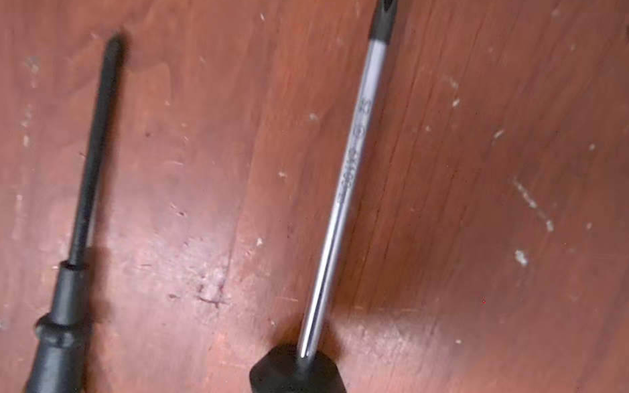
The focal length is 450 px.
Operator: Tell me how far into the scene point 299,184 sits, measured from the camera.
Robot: Point 299,184 sits about 0.137 m away.
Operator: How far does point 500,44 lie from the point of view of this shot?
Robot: Depth: 0.127 m.
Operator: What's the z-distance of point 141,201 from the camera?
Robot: That's 0.140 m.
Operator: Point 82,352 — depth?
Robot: Approximately 0.144 m.
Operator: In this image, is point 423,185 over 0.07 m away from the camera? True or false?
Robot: true
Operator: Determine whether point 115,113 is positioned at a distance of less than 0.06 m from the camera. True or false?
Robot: false
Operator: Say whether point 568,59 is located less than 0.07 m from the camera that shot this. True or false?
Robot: false
